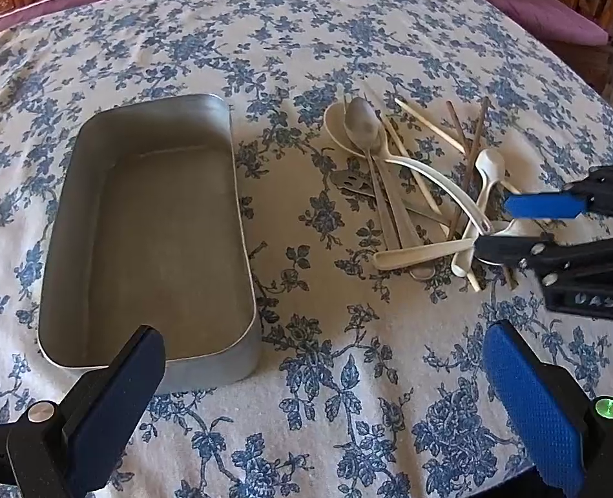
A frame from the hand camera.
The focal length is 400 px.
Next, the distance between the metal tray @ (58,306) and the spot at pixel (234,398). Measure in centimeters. Approximately 11.7 centimeters.
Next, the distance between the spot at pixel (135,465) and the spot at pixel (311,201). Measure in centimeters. Approximately 22.0 centimeters.
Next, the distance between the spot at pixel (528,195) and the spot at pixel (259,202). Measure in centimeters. Approximately 19.6 centimeters.
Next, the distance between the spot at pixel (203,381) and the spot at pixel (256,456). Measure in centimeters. Approximately 5.1 centimeters.
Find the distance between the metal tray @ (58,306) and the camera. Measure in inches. I'd estimate 7.9 inches.
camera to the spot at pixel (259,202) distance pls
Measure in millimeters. Estimated at 299 millimeters.
